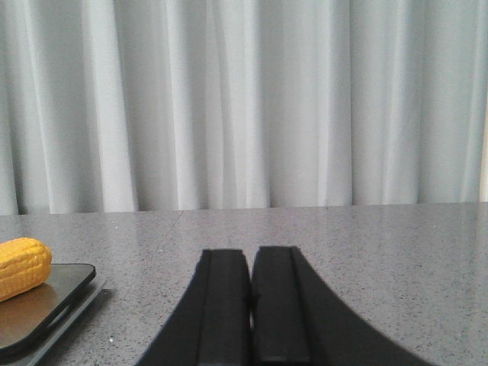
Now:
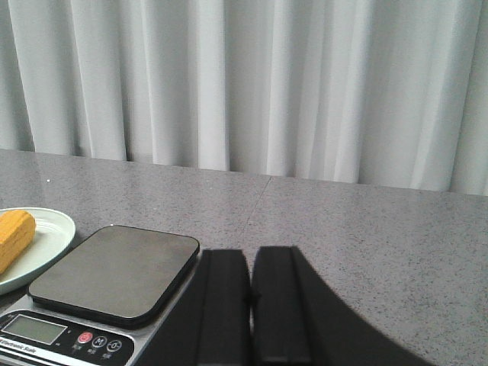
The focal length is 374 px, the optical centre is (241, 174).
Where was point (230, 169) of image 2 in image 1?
[139, 210]
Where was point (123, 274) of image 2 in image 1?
out of view
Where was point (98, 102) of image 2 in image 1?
out of view
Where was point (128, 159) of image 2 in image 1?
[20, 213]
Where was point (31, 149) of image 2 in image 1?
out of view
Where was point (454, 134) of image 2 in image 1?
[347, 151]
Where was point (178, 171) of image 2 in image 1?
[79, 217]
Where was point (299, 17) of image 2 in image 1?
[194, 54]
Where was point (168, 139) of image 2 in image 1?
[66, 184]
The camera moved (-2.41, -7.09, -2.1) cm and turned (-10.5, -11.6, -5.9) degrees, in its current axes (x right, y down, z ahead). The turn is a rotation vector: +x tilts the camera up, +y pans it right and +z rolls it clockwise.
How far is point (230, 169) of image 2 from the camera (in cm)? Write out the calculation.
Same point in image 1: (139, 210)
Lens distortion: small
Corrected for the turn = (139, 210) rotated by (10.5, 11.6, 5.9) degrees = (218, 135)
Disparity in y = 135 - 169 = -34 px
Pixels from centre = 135 - 174 = -39 px
Depth = (focal length · move down - pixels from centre · move ahead) / disparity = (374 · (-7.09) - (-39) · (-2.1)) / (-34) = (-2651.66 - 81.9) / (-34) = -2733.56 / (-34) = 80.4 cm
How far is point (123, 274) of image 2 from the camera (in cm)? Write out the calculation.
Same point in image 1: out of view, so can't triangulate
Depth by eye ≈ 38.6 cm
